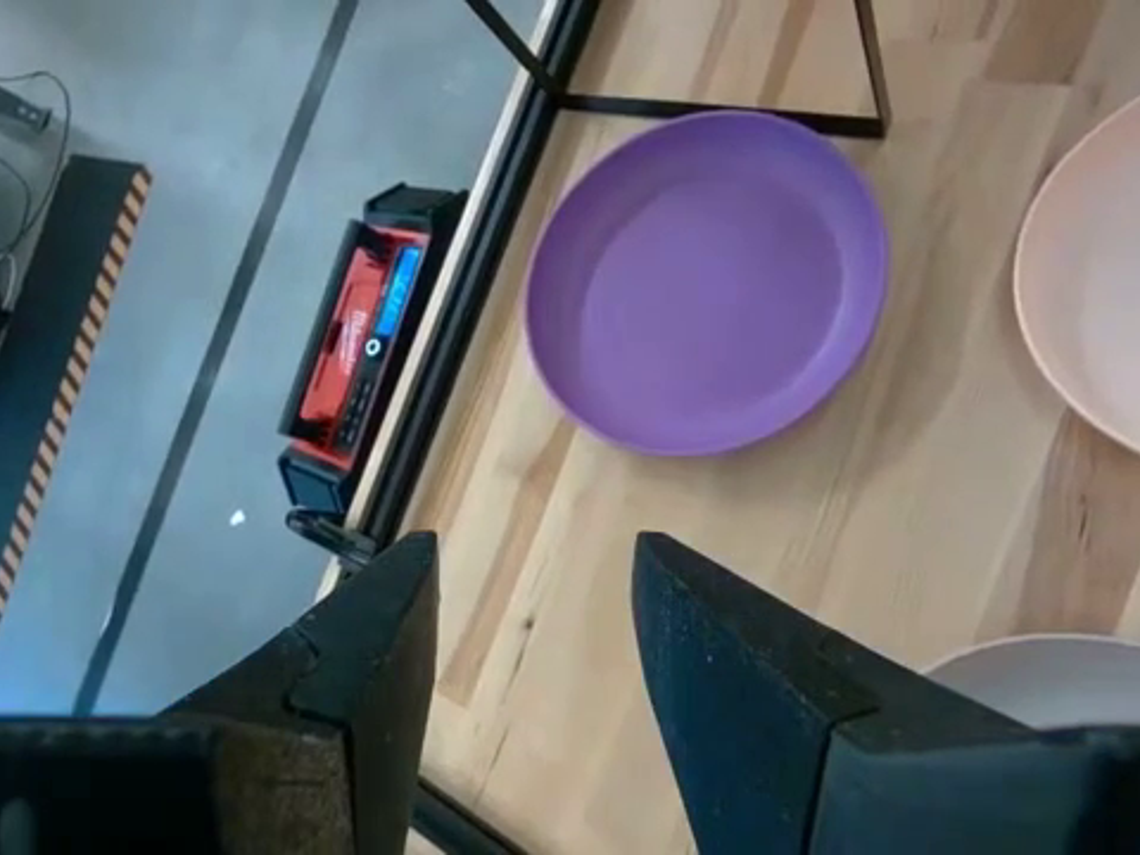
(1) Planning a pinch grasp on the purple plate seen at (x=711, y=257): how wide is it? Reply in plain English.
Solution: The breadth of the purple plate seen at (x=711, y=257) is about 19.5 cm.
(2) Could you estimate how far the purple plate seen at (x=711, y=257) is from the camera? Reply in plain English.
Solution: The range from the camera to the purple plate seen at (x=711, y=257) is 43.8 cm.
